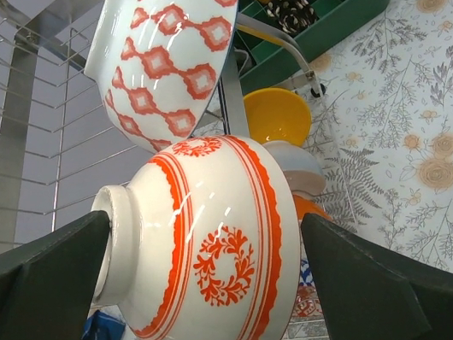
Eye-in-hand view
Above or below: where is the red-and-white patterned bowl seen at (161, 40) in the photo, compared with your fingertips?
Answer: above
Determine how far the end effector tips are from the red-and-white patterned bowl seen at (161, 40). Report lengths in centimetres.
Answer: 8.5 centimetres
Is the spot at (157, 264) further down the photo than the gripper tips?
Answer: yes
